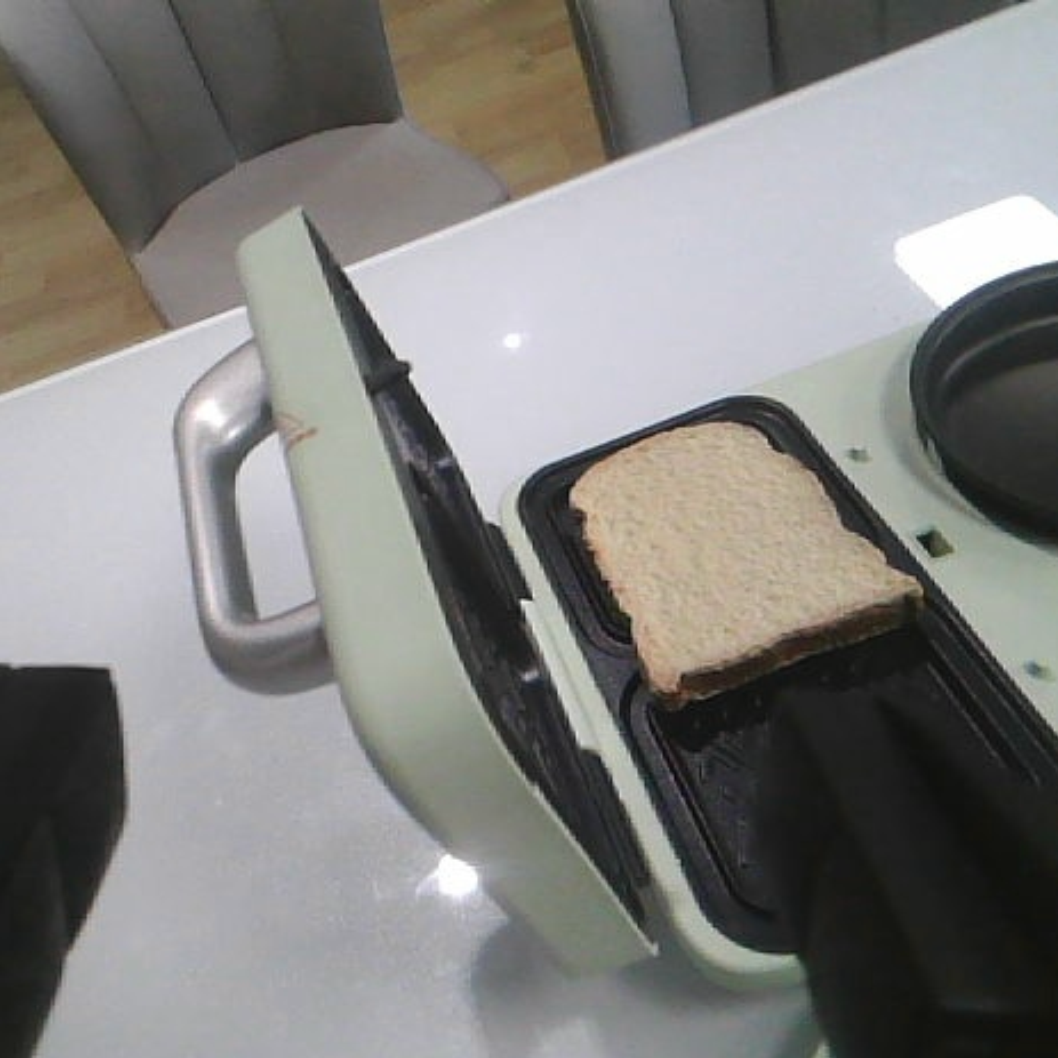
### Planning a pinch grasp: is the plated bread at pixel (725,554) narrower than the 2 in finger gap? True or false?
False.

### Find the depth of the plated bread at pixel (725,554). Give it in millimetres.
459

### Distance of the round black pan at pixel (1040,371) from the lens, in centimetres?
50.6

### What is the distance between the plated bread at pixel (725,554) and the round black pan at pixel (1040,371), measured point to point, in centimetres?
17.9

